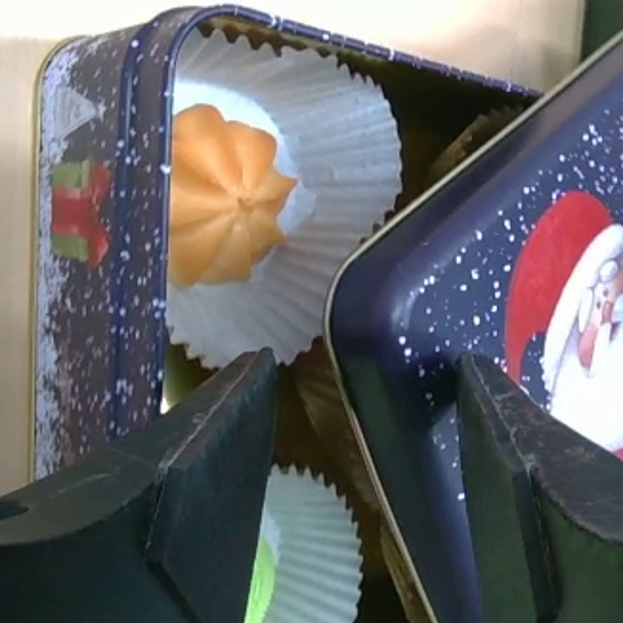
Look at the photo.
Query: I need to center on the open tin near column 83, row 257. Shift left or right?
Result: Left.
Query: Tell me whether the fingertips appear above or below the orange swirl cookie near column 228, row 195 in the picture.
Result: Below.
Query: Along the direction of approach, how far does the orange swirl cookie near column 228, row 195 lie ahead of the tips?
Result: 2.6 cm.
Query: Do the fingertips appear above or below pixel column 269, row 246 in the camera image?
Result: Below.
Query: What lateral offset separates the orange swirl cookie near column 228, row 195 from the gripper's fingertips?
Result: 2.7 cm left.
